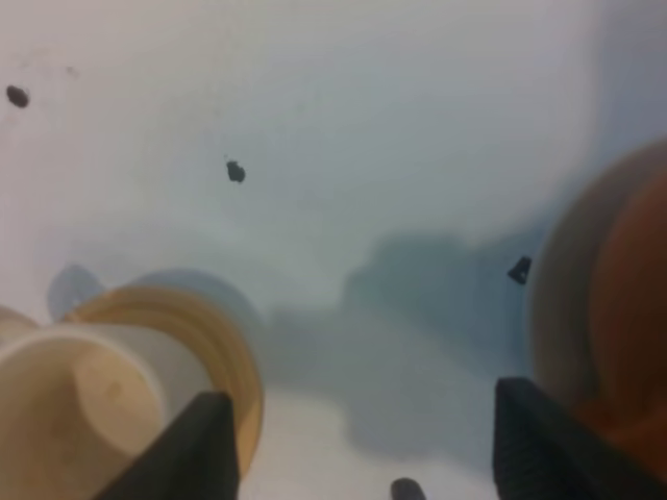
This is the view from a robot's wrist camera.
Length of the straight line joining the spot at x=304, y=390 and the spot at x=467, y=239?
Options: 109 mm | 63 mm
63 mm
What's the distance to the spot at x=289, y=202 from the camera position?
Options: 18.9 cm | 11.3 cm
18.9 cm
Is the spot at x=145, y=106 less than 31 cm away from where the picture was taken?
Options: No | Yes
Yes
